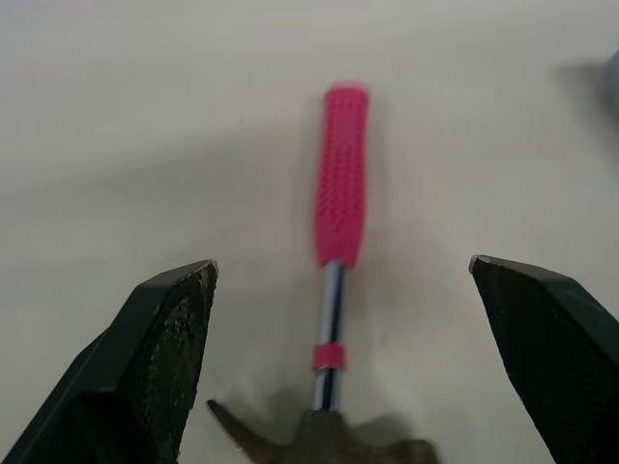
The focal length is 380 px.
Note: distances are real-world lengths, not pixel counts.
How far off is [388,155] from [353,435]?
12.8cm

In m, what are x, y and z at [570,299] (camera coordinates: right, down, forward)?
(0.047, 0.012, 0.069)

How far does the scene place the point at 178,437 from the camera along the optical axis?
2.87 inches

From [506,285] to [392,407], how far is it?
0.07 meters

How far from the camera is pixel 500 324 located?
9.0 centimetres

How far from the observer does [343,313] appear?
0.15 m

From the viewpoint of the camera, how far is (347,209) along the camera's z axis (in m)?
0.17

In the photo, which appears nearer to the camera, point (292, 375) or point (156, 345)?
point (156, 345)

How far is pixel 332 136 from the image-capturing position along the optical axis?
0.19 m

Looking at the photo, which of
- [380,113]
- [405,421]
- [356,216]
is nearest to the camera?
[405,421]

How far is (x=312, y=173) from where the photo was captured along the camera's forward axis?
18.3 cm

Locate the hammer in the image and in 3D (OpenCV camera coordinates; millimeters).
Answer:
(343, 183), at (13, -23, 173)

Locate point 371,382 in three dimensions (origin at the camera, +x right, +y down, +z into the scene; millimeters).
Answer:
(21, 54, 138)

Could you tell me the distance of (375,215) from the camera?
0.568 feet

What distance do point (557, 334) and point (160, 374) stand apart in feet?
0.23

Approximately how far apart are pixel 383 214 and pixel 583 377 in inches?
4.59

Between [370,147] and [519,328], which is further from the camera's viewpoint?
[370,147]

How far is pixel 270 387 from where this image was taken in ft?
0.44
